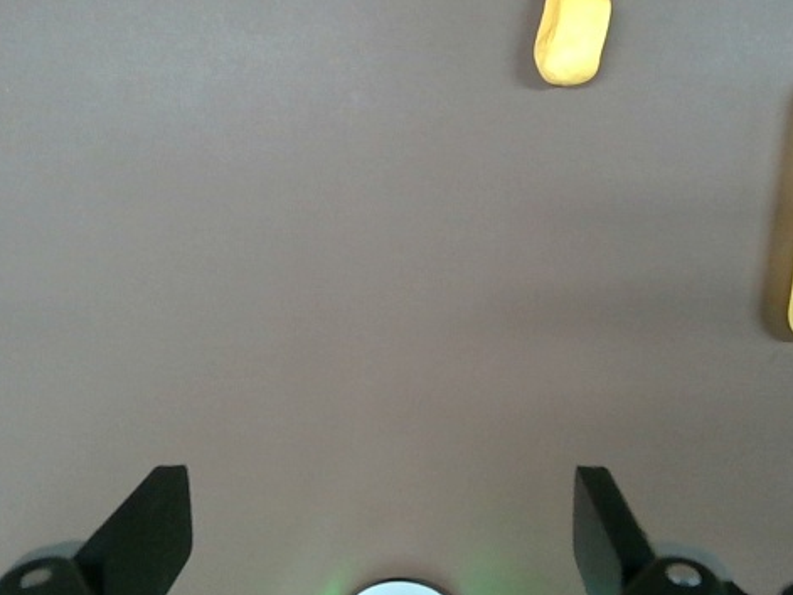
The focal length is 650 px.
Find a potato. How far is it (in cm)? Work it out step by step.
Location: (571, 29)
Endpoints: (540, 22), (607, 39)
Size in the image = √((607 - 540)² + (39 - 22)²) = 69 px
True size ≈ 5.8 cm
Distance from the camera = focal length × true size / size in the image = 650 × 5.8 / 69 = 54.6 cm
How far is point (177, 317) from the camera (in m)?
0.66
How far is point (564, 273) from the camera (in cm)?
63.3
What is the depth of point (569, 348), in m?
0.65
